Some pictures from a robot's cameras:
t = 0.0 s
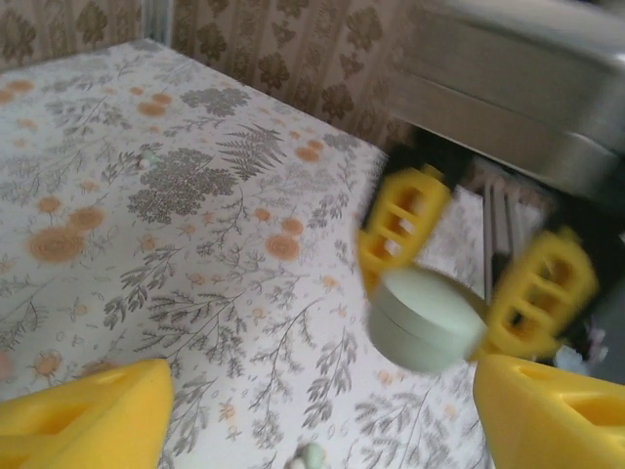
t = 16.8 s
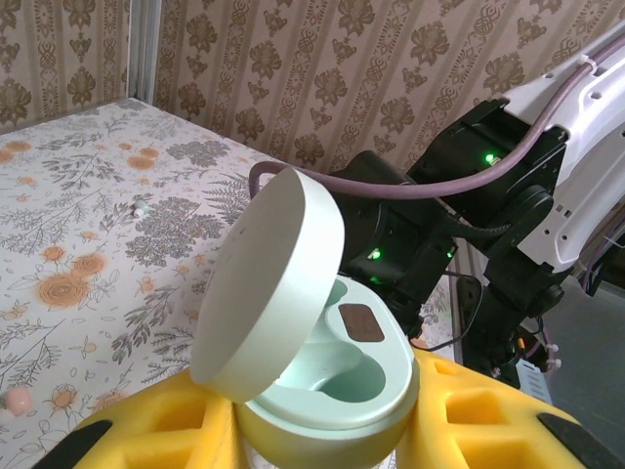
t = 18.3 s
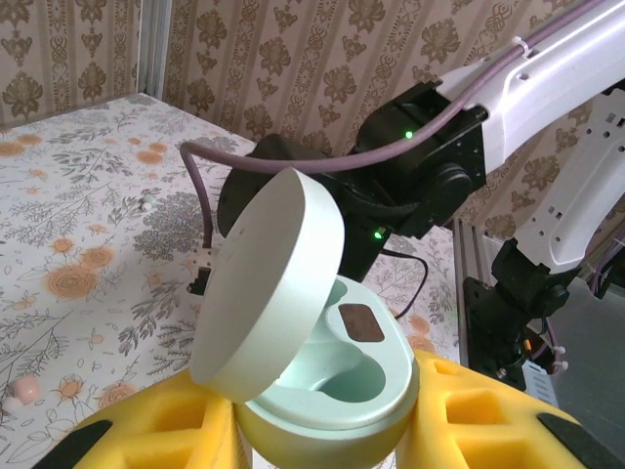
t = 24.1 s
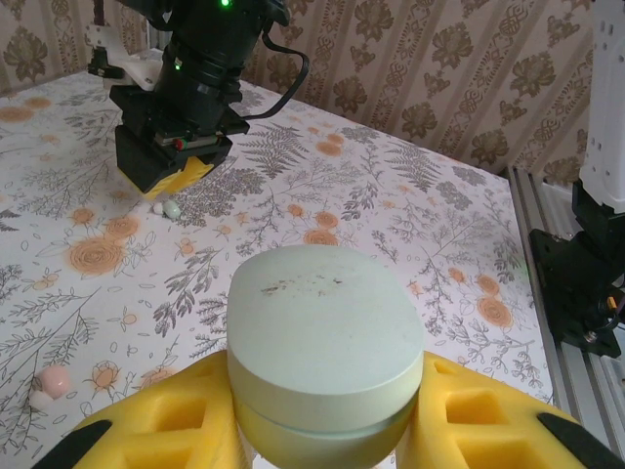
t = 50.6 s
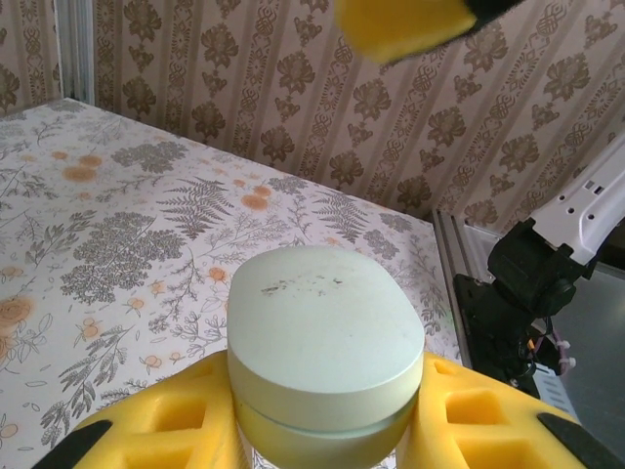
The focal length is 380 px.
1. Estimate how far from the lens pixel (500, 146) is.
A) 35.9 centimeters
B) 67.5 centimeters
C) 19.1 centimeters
B)
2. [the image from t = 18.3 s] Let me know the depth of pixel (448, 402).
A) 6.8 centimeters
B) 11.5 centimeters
A)
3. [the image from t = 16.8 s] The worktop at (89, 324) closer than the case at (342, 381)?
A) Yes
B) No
B)
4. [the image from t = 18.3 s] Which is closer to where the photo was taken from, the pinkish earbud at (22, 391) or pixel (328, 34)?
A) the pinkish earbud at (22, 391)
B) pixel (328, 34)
A)
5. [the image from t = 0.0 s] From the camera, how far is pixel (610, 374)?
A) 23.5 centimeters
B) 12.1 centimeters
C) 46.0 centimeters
C)
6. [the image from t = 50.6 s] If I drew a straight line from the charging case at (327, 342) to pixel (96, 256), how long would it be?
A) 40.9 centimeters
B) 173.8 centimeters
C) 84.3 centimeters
A)
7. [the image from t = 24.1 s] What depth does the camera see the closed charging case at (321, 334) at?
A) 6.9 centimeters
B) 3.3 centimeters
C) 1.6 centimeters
A)
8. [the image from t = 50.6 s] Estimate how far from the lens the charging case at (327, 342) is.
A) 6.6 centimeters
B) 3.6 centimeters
A)
